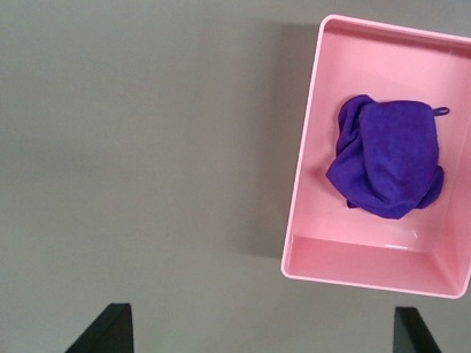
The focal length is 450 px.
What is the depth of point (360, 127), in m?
0.580
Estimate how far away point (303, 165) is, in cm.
62.6
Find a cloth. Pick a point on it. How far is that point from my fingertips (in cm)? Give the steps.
Where the fingertips would meet: at (267, 315), depth ≈ 16.4 cm
Cloth: at (392, 158), depth ≈ 58.3 cm
Ahead = object depth - fingertip depth = 58.3 - 16.4 = 41.9 cm
Right of the fingertips ≈ 13.6 cm
Down from the fingertips ≈ -5.4 cm
Distance = √(ahead² + right² + down²) = √(41.9² + 13.6² + (-5.4)²) = 44.4 cm
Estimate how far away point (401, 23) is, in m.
0.573
